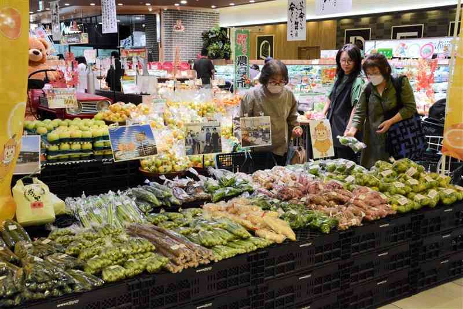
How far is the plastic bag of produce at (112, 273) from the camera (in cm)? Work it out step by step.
Edges: (101, 275), (126, 270)
Real span: about 12.0 cm
Span in pixels = sqrt((126 - 101)^2 + (275 - 270)^2) = 25 px
Focal length: about 480 px
Depth = focal length * real span / span in pixels = 480 * 12.0 / 25 = 230.4 cm
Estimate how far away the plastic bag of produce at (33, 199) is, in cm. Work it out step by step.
Edges: (33, 178), (33, 224)
Real span: about 27.9 cm
Span in pixels = 224 - 178 = 46 px
Depth = focal length * real span / span in pixels = 480 * 27.9 / 46 = 291.1 cm
